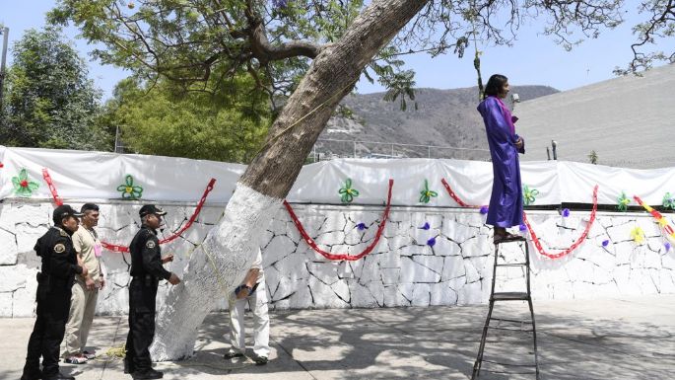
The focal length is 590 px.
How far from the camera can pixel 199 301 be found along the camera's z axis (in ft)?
20.0

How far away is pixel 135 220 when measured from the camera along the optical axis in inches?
366

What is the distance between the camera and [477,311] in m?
10.4

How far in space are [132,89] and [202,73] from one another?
42.4 ft

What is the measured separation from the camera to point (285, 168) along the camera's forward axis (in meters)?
6.05

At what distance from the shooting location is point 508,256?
11531 mm

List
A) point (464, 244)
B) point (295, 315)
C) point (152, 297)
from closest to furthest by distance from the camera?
point (152, 297) < point (295, 315) < point (464, 244)

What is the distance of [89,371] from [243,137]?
20709mm

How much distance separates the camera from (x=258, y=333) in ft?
20.7

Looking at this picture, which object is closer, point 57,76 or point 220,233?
point 220,233

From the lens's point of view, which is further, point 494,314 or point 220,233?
point 494,314

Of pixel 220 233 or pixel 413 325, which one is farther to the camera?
pixel 413 325

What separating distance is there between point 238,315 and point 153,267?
45.1 inches

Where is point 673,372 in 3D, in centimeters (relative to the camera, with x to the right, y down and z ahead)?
(357, 194, 626)

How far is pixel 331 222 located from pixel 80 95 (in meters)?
22.0

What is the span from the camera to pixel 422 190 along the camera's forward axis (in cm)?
1107

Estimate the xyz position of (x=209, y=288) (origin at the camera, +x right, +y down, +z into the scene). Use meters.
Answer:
(-1.32, 1.01, 6.05)

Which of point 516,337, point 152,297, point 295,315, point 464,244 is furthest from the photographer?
point 464,244

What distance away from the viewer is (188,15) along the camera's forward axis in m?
8.65

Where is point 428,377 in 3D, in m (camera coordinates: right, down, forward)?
(0.91, 1.88, 5.93)

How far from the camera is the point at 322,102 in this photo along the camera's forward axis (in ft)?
19.9

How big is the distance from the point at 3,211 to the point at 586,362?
8.08 metres

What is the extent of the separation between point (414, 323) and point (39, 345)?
5434 mm
